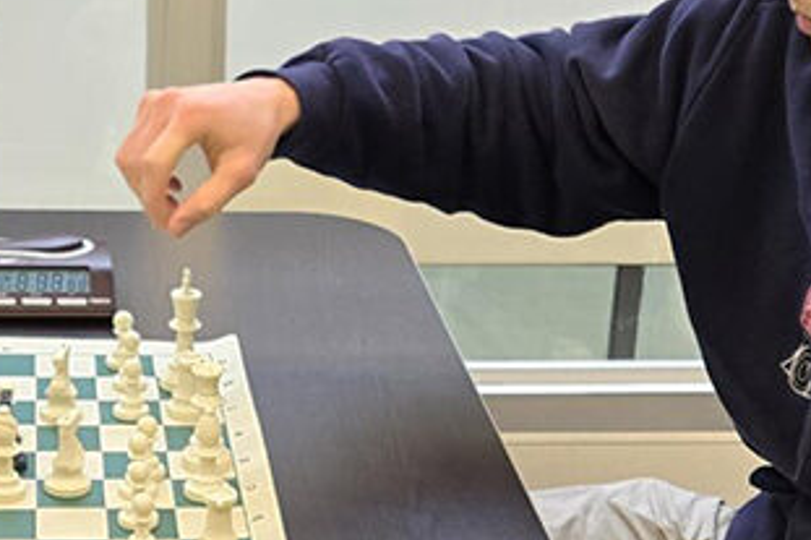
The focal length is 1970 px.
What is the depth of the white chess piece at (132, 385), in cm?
146.5
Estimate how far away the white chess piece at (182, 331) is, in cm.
154.4
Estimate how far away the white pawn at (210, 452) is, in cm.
135.4
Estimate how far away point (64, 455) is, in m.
1.346
